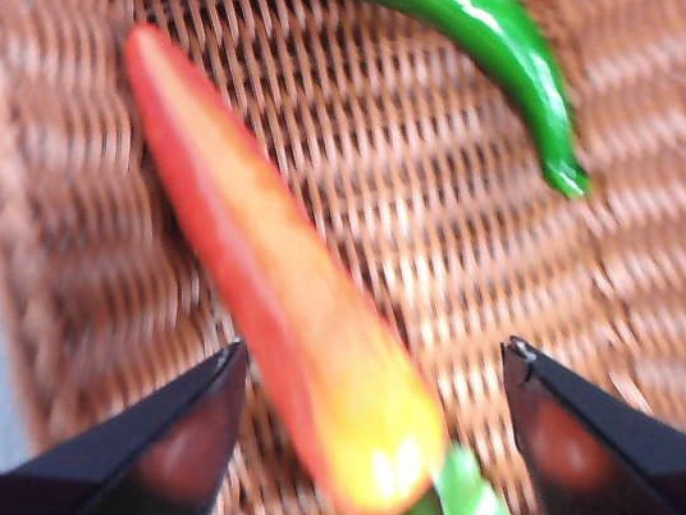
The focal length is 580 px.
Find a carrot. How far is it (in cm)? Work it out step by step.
Location: (279, 292)
Opposite edges: (127, 41), (415, 503)
Span in pixels = √((415 − 127)² + (503 − 41)²) = 544 px
Physical span ≈ 14.7 cm
Depth = focal length × physical span ÷ span in pixels = 580 × 14.7 ÷ 544 = 15.7 cm
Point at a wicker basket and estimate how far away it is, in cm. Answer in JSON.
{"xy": [675, 188], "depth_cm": 17.5}
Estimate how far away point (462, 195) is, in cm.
19.9
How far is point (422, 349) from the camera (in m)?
0.196
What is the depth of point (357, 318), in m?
0.154
